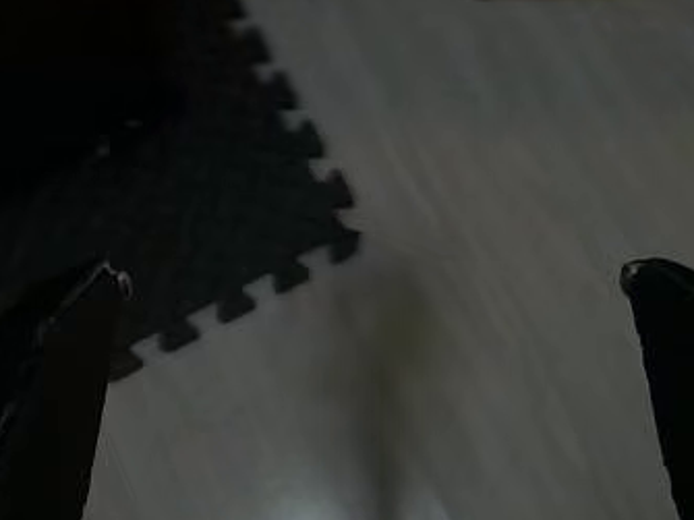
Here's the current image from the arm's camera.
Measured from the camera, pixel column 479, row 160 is 73.2 centimeters away.
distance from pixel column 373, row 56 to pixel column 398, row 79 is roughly 3.2 centimeters
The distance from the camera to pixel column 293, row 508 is 67.3 centimeters.
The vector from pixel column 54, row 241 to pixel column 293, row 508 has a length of 30.0 centimeters.
